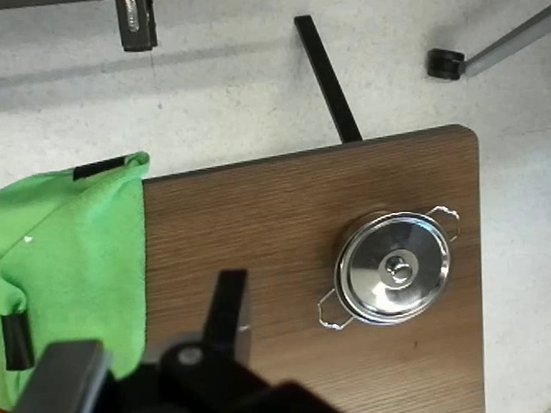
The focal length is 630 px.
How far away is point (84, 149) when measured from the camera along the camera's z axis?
1120 millimetres

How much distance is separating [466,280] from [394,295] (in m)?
0.086

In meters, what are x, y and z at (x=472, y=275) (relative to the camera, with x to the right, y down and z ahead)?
(0.177, 0.062, 0.556)

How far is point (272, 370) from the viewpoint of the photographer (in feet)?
1.815

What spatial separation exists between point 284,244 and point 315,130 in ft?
2.206

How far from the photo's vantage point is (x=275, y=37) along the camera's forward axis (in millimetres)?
1107

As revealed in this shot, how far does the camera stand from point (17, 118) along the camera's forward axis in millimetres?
1093

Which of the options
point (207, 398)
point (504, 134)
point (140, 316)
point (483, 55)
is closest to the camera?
point (207, 398)

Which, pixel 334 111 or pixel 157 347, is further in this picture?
pixel 334 111

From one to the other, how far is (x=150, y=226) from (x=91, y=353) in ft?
1.282

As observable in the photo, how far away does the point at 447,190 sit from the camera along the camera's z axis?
1.718ft

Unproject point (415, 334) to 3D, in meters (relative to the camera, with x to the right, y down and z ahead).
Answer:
(0.127, 0.116, 0.566)

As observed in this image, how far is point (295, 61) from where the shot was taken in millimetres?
1123

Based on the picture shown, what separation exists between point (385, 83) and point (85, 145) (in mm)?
542

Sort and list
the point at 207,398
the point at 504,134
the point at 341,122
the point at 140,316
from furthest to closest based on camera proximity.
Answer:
the point at 504,134 → the point at 341,122 → the point at 140,316 → the point at 207,398

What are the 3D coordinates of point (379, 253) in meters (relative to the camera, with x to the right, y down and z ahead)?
(0.084, 0.038, 0.501)

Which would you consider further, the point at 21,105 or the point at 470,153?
the point at 21,105

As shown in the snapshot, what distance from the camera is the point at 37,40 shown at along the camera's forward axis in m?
1.062

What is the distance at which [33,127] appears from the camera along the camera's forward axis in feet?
3.608

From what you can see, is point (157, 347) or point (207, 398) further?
point (157, 347)

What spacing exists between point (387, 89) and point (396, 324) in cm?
68.8

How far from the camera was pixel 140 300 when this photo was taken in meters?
0.499

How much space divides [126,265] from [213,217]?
0.247 ft
